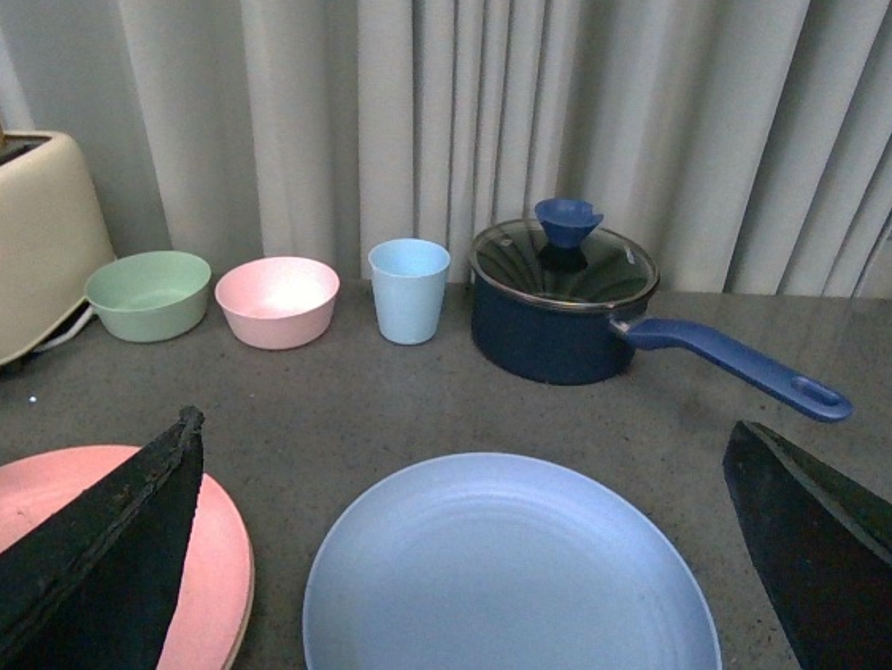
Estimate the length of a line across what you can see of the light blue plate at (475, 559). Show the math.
Actual span ≈ 21.8 cm
Opposite edges: (315, 561), (683, 561)
Span in the image = 683 − 315 = 368 px
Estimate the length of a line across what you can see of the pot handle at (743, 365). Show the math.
Actual span ≈ 16.2 cm
Opposite edges: (632, 321), (851, 409)
Span in the image = √((851 − 632)² + (409 − 321)²) = 236 px
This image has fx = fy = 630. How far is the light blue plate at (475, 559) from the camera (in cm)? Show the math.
Distance = focal length × actual span / span in the image = 630 × 21.8 / 368 = 37.3 cm
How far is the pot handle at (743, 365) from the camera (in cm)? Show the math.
Distance = focal length × actual span / span in the image = 630 × 16.2 / 236 = 43.2 cm
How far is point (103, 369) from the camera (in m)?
0.559
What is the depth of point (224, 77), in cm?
62.9
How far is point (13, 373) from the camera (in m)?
0.550
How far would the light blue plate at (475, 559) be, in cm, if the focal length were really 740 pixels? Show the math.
Distance = focal length × actual span / span in the image = 740 × 21.8 / 368 = 43.8 cm
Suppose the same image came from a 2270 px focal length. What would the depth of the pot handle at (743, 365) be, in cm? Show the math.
Distance = focal length × actual span / span in the image = 2270 × 16.2 / 236 = 155.8 cm
